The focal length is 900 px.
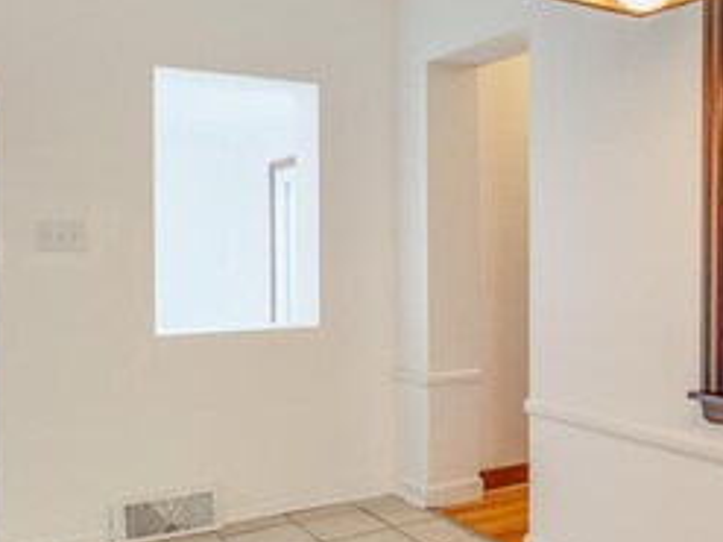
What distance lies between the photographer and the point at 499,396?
5.04m

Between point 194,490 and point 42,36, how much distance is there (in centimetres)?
205

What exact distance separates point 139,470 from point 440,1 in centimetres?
255

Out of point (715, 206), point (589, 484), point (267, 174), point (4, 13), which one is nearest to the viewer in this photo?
point (715, 206)

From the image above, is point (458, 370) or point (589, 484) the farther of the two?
point (458, 370)

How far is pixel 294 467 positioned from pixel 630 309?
213 cm

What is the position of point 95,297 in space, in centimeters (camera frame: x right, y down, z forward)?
(-112, 13, 417)

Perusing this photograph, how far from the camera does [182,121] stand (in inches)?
280

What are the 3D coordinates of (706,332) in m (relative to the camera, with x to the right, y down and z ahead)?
(1.06, 0.19, 2.61)

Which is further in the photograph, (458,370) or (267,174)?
(267,174)

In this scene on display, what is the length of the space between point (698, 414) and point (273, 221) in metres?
4.93

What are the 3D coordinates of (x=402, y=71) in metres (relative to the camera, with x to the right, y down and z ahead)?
(0.24, -1.00, 4.72)

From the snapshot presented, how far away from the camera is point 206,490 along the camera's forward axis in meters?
4.32

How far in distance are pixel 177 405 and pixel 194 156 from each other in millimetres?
3435

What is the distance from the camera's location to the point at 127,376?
4.20 metres

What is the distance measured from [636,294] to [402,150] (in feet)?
6.55

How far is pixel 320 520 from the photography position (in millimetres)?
4316

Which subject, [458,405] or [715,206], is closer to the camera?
[715,206]

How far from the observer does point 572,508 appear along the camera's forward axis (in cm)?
330

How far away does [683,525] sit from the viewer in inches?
108

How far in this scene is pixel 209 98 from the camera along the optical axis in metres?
6.03

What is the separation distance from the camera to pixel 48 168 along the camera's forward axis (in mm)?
4109

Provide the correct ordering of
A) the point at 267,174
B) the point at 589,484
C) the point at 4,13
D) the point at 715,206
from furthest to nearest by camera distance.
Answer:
the point at 267,174
the point at 4,13
the point at 589,484
the point at 715,206
